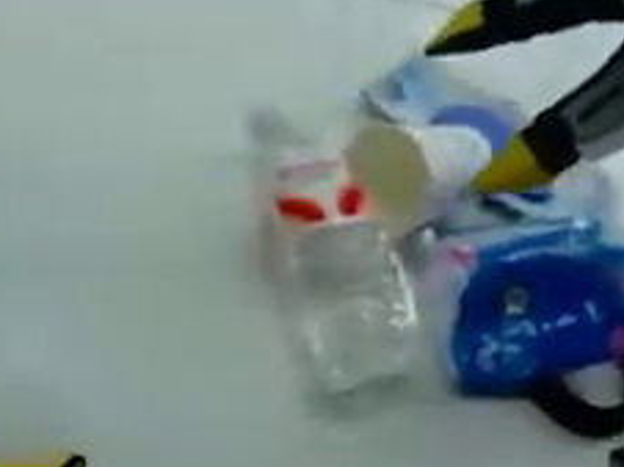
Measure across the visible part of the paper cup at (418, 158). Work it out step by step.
Real span: about 5.7 cm
Edges: (394, 126), (454, 205)
Span in the image = sqrt((454 - 394)^2 + (205 - 126)^2) = 99 px
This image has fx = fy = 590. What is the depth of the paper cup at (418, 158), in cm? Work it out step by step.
Distance from the camera = focal length * real span / span in the image = 590 * 5.7 / 99 = 34.0 cm
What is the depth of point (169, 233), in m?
0.316
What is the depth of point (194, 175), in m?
0.349
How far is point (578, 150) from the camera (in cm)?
26.6
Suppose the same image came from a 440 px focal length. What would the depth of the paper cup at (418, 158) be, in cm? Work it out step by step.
Distance from the camera = focal length * real span / span in the image = 440 * 5.7 / 99 = 25.3 cm
